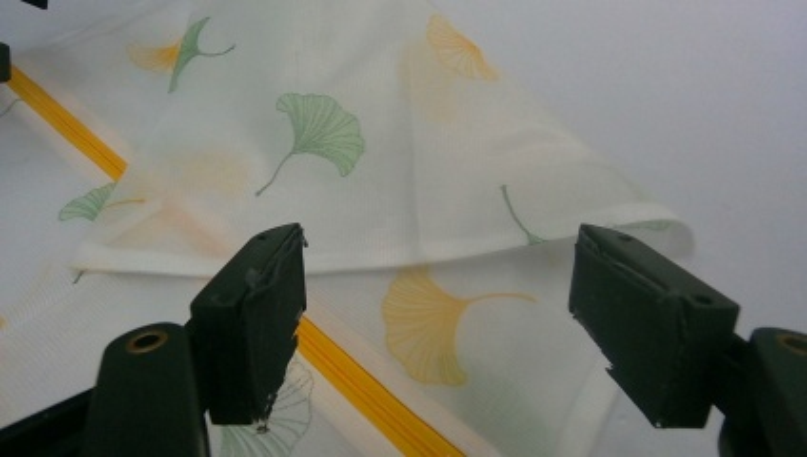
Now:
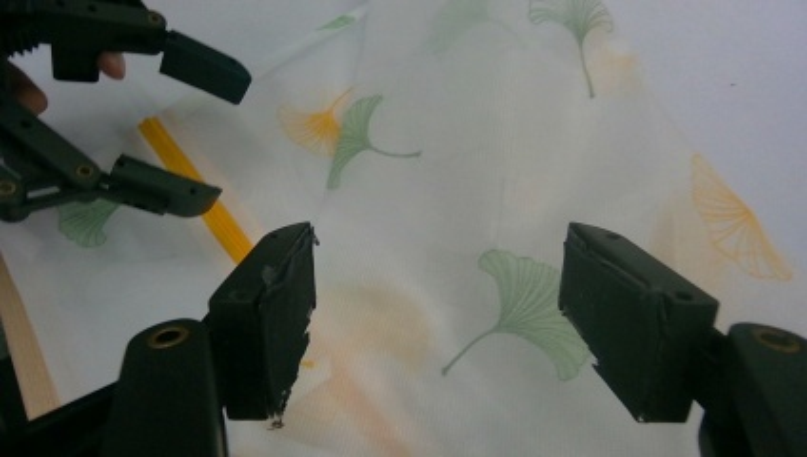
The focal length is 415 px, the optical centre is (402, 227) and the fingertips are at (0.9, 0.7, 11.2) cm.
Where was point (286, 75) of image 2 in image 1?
[136, 24]
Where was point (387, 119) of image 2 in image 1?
[211, 29]
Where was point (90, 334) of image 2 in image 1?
out of view
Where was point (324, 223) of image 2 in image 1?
[167, 117]
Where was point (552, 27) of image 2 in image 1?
out of view
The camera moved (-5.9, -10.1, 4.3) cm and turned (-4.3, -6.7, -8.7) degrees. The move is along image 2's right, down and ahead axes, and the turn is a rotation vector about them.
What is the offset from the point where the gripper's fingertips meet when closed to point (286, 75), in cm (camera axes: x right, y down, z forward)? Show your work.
In image 1: (136, 24)
Lens distortion: small
Corrected for the turn = (136, 24) rotated by (4.3, 6.7, 8.7) degrees = (225, -36)
Disparity in y = -36 - 75 = -111 px
Pixels from centre = -36 - 227 = -263 px
Depth = (focal length * move down - pixels from centre * move ahead) / disparity = (415 * (-10.1) - (-263) * 4.3) / (-111) = (-4191.5 - (-1130.9)) / (-111) = -3060.6 / (-111) = 27.6 cm
Right of the camera = (x - centre x) * depth / focal length = (286 - 402) * 27.6 / 415 = -7.7 cm
Down from the camera = (y - centre y) * depth / focal length = (75 - 227) * 27.6 / 415 = -10.1 cm
From the fingertips = (right, down, depth) - fingertips = (-7.7, -10.1, 27.6) - (0.9, 0.7, 11.2) = (-8.6, -10.8, 16.4) cm
Would closing now pinch that exact spot? no
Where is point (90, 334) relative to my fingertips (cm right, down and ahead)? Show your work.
In image 1: out of view, so can't triangulate
Depth by eye ≈ 18.4 cm
Right of the camera ≈ -14.0 cm
Down from the camera ≈ 4.8 cm
From the fingertips = (right, down, depth) - fingertips = (-14.0, 4.8, 18.4) - (0.9, 0.7, 11.2) = (-14.9, 4.1, 7.2) cm
Would closing now pinch that exact spot? no
